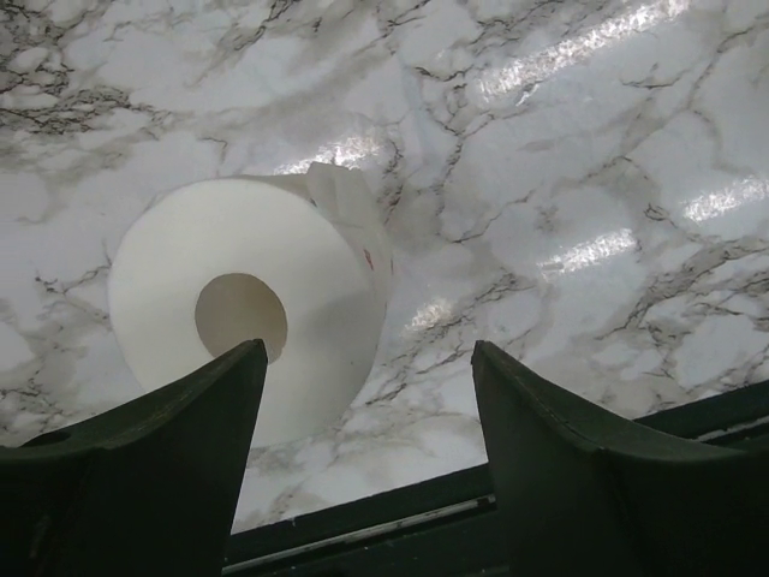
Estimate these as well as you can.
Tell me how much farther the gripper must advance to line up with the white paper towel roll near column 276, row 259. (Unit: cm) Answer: 3.9 cm.
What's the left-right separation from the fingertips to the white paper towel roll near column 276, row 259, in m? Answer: Left: 0.034 m.
